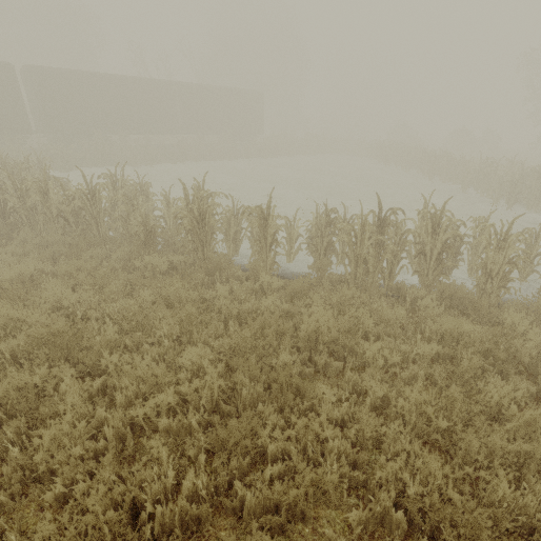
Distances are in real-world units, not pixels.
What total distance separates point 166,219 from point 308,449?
761 cm

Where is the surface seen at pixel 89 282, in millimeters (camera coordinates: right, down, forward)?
(-3232, 243, 6333)

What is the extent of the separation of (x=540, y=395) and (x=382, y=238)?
11.8 ft

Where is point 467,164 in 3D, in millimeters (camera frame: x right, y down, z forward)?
(11067, -5863, 18469)

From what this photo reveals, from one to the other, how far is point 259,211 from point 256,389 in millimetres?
4202

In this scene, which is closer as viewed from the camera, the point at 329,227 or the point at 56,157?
the point at 329,227

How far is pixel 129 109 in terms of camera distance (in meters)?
26.3

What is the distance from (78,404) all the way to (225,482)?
202 cm

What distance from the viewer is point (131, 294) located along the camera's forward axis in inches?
274

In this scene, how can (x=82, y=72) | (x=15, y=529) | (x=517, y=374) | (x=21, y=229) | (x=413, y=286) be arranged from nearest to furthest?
1. (x=15, y=529)
2. (x=517, y=374)
3. (x=413, y=286)
4. (x=21, y=229)
5. (x=82, y=72)

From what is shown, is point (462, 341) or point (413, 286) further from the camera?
point (413, 286)

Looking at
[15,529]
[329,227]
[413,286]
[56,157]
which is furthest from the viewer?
[56,157]

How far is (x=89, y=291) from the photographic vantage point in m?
6.02

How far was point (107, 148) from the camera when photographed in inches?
943

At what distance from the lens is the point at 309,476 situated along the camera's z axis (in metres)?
2.61

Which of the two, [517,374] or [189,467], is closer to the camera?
[189,467]

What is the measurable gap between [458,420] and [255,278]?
443cm

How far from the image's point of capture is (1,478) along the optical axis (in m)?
3.40

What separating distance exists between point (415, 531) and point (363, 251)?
4.60m

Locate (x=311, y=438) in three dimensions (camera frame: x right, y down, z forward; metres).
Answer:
(0.43, 1.76, 3.39)

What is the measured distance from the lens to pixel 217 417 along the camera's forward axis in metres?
3.65

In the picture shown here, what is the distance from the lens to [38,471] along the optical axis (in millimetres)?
3464
